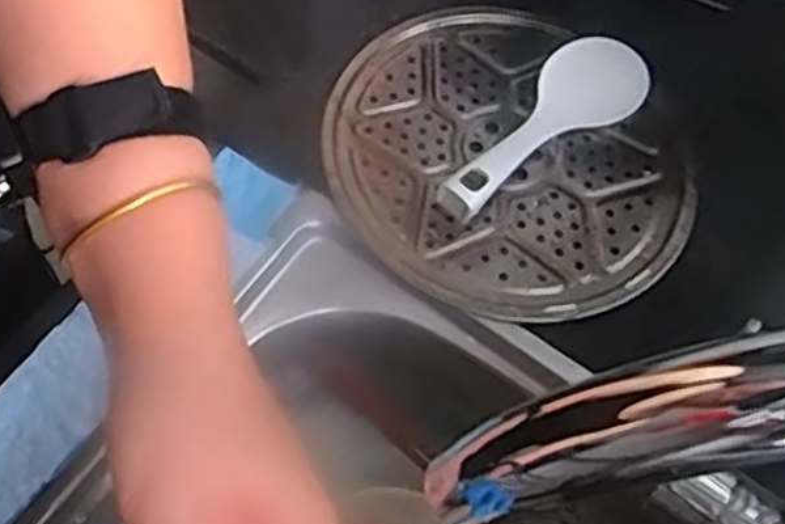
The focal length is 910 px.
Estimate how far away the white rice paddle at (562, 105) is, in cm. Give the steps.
Edges: (436, 202), (647, 64)
Real span: about 16.9 cm
Span in pixels = sqrt((647 - 436)^2 + (202 - 64)^2) = 252 px
Depth = focal length * real span / span in pixels = 910 * 16.9 / 252 = 61.0 cm
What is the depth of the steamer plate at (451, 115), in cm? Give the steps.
Edges: (322, 169), (692, 169)
Real span: about 24.8 cm
Span in pixels = 692 - 322 = 370 px
Depth = focal length * real span / span in pixels = 910 * 24.8 / 370 = 61.0 cm
